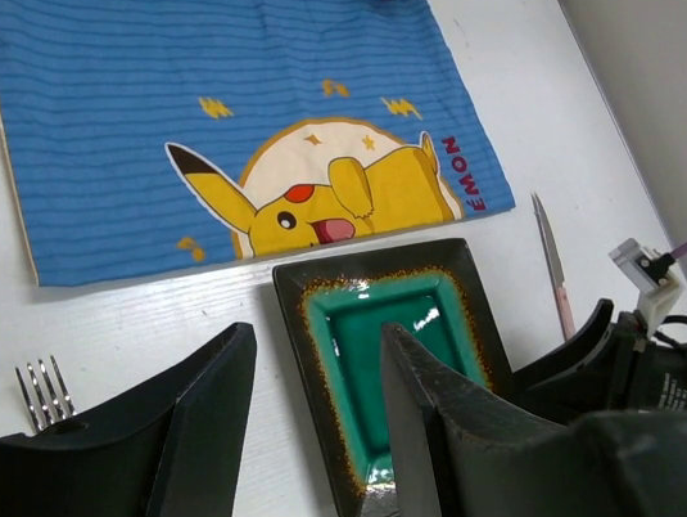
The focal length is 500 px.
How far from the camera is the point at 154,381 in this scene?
9.6 cm

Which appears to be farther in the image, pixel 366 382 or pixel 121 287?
pixel 366 382

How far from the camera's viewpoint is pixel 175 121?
40.7cm

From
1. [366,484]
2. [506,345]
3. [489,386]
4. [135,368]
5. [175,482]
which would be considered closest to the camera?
[175,482]

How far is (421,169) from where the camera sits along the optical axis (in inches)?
20.70

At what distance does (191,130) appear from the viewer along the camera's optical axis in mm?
412

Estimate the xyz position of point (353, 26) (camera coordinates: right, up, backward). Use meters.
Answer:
(0.011, 0.248, -0.546)

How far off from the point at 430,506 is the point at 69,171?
0.362 metres

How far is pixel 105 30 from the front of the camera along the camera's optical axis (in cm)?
40.2

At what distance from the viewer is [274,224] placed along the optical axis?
41.9 centimetres

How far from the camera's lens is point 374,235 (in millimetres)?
470

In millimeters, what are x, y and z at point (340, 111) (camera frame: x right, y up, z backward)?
(-3, 144, -499)

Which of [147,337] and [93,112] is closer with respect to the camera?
[147,337]

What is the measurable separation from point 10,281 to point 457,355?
35.5 cm

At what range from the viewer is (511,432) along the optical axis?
6.7 centimetres

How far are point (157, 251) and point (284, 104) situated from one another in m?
0.190

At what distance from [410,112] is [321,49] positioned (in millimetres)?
114

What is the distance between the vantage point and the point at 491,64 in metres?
0.659

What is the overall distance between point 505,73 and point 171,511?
69.6cm

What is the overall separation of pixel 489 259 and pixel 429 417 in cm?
48.0

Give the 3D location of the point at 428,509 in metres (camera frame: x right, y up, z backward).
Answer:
(0.013, -0.038, -0.075)

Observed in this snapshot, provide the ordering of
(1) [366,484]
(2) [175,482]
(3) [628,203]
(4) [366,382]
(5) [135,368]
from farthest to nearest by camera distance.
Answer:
1. (3) [628,203]
2. (4) [366,382]
3. (1) [366,484]
4. (5) [135,368]
5. (2) [175,482]

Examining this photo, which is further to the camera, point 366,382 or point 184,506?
point 366,382
